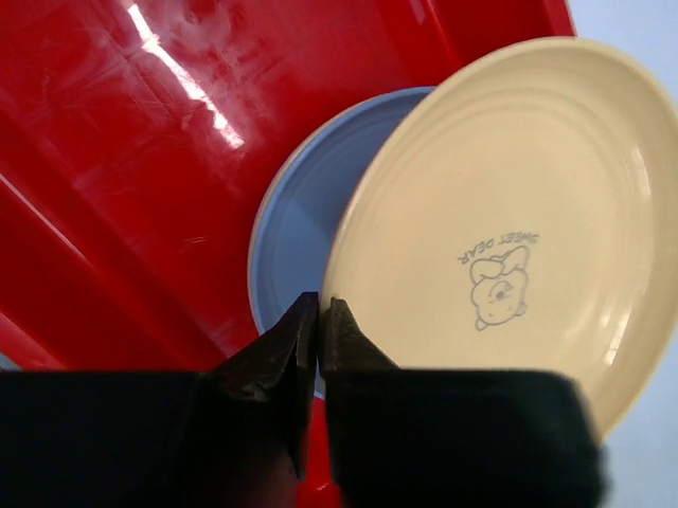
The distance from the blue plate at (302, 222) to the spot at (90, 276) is 11.9 cm.
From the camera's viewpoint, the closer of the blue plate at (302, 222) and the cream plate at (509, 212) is the cream plate.
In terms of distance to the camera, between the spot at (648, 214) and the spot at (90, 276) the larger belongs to the spot at (90, 276).
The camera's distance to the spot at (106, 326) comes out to 21.5 cm.
